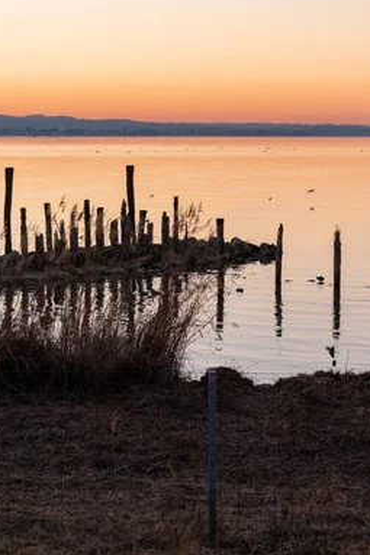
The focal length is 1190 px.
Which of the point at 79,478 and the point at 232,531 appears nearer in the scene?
the point at 232,531

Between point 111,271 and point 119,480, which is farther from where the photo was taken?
point 111,271

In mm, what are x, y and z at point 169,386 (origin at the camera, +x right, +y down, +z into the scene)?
(-199, 1354, 14832)

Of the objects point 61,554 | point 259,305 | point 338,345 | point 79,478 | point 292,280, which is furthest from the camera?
point 292,280

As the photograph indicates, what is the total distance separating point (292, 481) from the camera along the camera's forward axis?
1119 centimetres

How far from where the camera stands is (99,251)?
40.9 metres

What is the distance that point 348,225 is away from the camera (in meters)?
64.7

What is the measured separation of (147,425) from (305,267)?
1358 inches

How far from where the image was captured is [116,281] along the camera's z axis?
38.7m

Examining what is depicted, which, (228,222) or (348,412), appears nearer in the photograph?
(348,412)

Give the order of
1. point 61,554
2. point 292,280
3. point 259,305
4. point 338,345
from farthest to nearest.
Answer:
point 292,280 > point 259,305 > point 338,345 > point 61,554

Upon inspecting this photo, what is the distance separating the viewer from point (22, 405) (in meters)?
14.1

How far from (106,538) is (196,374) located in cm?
1320

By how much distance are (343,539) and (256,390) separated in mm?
6309

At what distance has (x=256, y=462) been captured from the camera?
38.8 ft

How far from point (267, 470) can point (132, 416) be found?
2418 mm

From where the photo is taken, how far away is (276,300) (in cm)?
3730

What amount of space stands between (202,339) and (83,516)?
788 inches

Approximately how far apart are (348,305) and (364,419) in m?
23.4

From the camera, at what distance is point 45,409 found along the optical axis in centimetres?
1378

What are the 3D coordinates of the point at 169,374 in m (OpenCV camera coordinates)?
(-0.20, 1.22, 14.91)

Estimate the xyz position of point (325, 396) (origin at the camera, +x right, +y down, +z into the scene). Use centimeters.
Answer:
(170, 144, 1442)

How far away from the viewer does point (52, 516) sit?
383 inches
